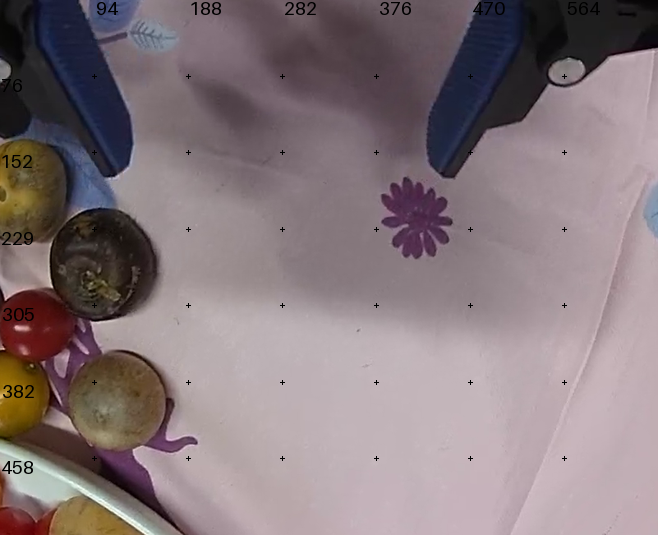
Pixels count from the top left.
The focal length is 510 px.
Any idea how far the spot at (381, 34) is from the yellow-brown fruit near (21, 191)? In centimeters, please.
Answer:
The distance from the spot at (381, 34) to the yellow-brown fruit near (21, 191) is 14.0 centimeters.
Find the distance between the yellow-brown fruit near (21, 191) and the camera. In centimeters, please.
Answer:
The image puts the yellow-brown fruit near (21, 191) at a depth of 15.9 centimeters.
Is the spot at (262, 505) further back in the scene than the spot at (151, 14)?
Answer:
Yes.
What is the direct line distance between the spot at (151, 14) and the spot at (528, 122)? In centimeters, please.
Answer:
The distance of the spot at (151, 14) from the spot at (528, 122) is about 14.2 centimeters.
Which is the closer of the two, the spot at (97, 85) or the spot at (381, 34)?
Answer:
Between the spot at (381, 34) and the spot at (97, 85), the nearer to the camera turns out to be the spot at (97, 85).
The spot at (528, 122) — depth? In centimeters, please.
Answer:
The depth of the spot at (528, 122) is 16.2 centimeters.
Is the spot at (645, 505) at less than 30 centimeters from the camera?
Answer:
Yes.
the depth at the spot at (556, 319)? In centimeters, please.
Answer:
The distance between the camera and the spot at (556, 319) comes out to 17.5 centimeters.
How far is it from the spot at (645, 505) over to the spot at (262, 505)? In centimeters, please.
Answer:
The 3D distance between the spot at (645, 505) and the spot at (262, 505) comes to 18.0 centimeters.
